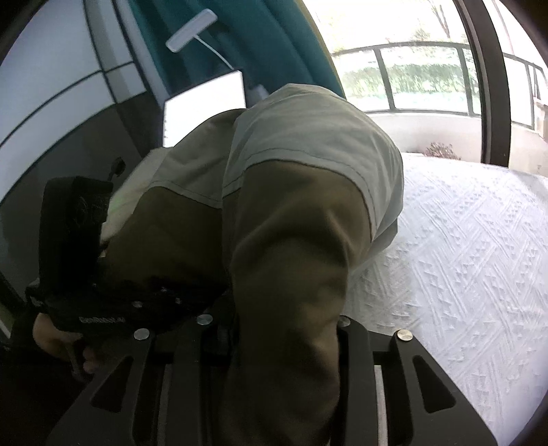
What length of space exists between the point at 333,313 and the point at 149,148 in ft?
1.879

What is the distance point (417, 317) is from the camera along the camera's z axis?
0.414 feet

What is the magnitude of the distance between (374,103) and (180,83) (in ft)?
5.168

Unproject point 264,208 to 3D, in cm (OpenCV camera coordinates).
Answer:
(-0.3, -0.8, 8.6)

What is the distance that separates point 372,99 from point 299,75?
1.500 m

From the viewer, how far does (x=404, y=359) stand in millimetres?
51

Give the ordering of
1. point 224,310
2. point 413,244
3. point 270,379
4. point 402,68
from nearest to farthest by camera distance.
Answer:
point 270,379 < point 224,310 < point 413,244 < point 402,68

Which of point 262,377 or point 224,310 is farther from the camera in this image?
point 224,310

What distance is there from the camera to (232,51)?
0.384 meters

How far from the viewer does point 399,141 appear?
1.375 metres

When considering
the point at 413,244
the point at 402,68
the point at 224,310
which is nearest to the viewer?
the point at 224,310

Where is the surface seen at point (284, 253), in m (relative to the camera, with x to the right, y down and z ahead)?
(0.004, 0.009, 0.077)

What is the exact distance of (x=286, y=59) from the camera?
32.0cm

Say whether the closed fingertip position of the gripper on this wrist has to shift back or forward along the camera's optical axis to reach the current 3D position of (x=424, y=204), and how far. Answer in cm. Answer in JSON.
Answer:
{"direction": "forward", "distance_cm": 8.6}

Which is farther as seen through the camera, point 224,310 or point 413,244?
point 413,244

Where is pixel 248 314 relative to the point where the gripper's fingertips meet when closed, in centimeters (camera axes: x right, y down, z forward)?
(-1.0, -0.3, -5.3)

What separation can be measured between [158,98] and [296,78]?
1.319 feet

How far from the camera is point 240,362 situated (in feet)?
0.237

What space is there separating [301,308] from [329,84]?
42.0cm

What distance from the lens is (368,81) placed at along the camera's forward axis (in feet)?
4.186

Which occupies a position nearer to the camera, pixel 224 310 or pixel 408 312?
pixel 224 310

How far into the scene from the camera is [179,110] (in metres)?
0.420

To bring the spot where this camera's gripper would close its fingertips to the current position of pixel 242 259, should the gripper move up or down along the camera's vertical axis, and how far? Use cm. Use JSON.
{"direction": "up", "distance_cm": 2.4}

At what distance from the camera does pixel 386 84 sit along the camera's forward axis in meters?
1.214

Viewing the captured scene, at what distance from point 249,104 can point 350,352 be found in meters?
0.433

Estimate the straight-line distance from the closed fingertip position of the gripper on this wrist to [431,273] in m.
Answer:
0.144

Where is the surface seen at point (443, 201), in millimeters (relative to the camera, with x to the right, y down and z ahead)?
(216, -33, 201)
